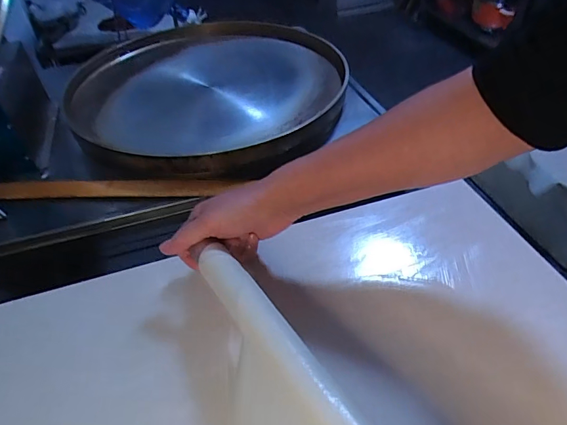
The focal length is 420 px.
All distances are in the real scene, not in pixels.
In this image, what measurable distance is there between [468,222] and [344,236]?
14.9 cm

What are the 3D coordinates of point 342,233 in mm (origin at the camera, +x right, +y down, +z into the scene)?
(71, 26, 501)

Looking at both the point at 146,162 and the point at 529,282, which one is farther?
the point at 146,162

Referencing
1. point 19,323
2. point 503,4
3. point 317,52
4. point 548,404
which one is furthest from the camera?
point 503,4

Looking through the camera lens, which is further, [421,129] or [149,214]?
[149,214]

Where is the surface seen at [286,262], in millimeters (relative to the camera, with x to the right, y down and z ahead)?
(3, 55, 460)

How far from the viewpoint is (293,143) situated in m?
0.718

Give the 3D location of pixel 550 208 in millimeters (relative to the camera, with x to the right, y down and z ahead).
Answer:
(910, -15, 1424)

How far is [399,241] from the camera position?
493 millimetres

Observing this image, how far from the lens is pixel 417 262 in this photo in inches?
18.58

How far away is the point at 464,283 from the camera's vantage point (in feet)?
1.461

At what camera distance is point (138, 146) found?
0.681 metres

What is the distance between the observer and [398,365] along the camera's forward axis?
14.73 inches

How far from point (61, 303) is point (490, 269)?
0.455m

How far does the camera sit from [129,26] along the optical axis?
5.227ft

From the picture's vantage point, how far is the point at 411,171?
0.367 metres

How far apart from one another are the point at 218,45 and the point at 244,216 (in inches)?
30.03

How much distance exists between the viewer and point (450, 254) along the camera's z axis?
1.554 ft

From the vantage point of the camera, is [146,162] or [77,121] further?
[77,121]

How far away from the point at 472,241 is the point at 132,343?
38.3 cm

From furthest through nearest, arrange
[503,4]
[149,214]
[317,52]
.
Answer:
[503,4] > [317,52] > [149,214]

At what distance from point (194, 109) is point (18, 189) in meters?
0.335

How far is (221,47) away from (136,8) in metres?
0.665
